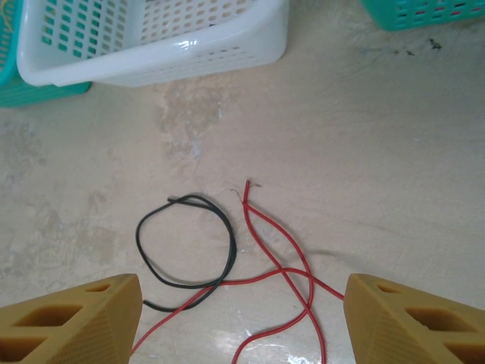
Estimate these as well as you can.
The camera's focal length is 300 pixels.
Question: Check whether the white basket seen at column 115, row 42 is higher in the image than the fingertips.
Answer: Yes.

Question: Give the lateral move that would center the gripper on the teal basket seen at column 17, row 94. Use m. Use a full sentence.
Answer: In the left-right direction, the teal basket seen at column 17, row 94 is displaced from the claw by 0.288 m to the left.

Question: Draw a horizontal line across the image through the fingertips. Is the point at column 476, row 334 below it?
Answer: Yes.

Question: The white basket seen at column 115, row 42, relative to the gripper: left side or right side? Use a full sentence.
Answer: Aligning the TCP with the white basket seen at column 115, row 42 requires a shift to the left.

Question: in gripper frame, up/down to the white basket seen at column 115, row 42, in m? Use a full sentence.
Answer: In the wrist camera image, the vertical offset of the white basket seen at column 115, row 42 from the gripper's pointing line is 0.061 m up.

